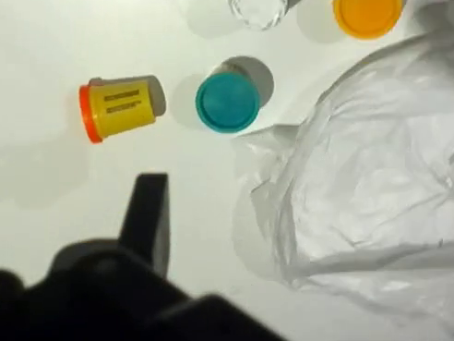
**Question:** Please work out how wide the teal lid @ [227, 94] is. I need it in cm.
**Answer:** 5.0

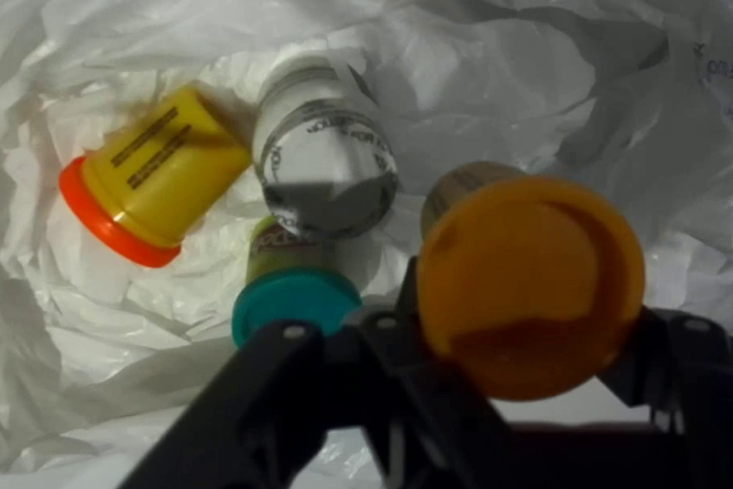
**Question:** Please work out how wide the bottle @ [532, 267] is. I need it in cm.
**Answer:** 5.0

